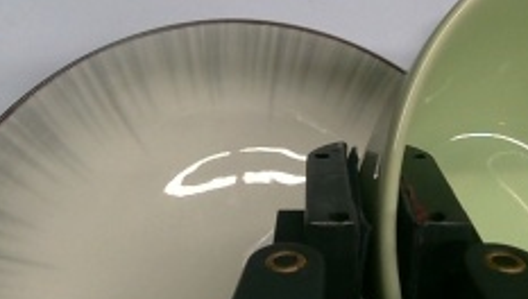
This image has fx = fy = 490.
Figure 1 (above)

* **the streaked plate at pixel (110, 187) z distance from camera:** 164 mm
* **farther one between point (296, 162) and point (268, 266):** point (296, 162)
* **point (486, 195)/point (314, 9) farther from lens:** point (314, 9)
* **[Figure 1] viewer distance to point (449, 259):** 74 mm
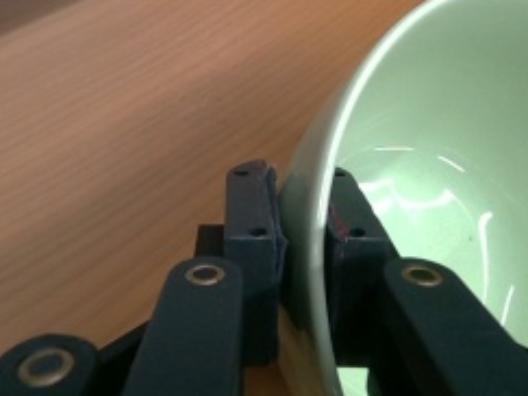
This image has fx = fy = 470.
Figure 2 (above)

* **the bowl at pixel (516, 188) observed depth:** 169 mm
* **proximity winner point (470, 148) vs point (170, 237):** point (170, 237)
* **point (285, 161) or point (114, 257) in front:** point (114, 257)
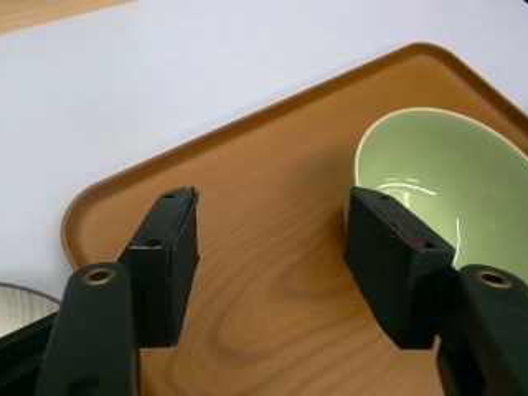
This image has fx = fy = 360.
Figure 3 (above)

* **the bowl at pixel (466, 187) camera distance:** 253 mm
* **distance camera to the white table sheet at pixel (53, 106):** 251 mm
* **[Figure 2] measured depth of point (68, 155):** 129 mm
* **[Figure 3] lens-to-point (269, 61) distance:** 319 mm
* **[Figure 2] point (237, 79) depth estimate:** 154 mm
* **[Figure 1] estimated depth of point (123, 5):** 193 mm
